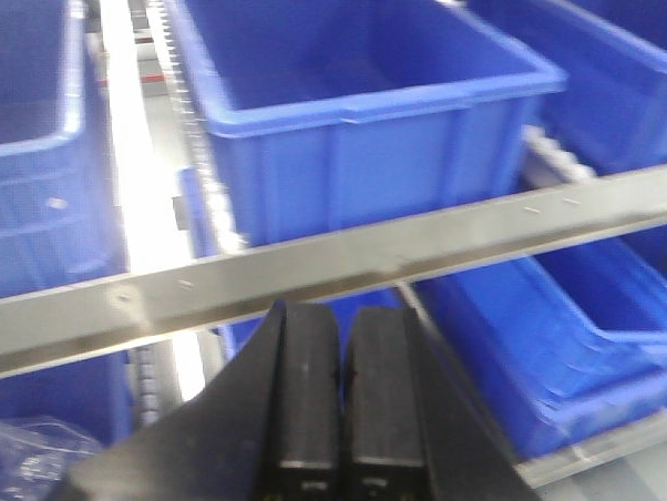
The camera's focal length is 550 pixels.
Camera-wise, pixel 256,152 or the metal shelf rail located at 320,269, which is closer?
Pixel 256,152 is in front.

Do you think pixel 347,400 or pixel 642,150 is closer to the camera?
Pixel 347,400 is closer to the camera.

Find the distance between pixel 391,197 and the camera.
It's 581 millimeters away.

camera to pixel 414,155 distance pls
About 556 millimeters.

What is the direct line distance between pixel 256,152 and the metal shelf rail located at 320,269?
About 172 millimeters apart.

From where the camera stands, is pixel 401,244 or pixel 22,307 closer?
pixel 22,307

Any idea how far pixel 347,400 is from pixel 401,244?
I get 542 millimeters.

